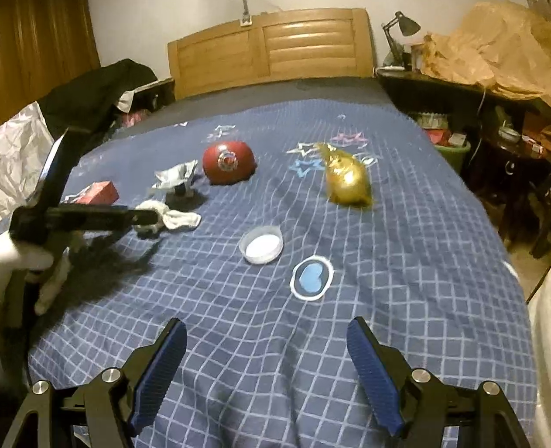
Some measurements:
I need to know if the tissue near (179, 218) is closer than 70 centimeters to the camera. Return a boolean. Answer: true
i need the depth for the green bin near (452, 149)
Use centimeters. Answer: The depth is 94.7 centimeters.
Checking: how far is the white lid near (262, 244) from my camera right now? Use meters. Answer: It's 0.251 meters away.
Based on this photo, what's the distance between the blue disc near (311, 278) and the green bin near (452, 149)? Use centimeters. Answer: approx 112.0 centimeters
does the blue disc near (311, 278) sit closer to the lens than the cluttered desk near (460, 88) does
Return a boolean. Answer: true
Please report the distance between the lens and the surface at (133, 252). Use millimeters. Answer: It's roughly 283 millimeters from the lens.
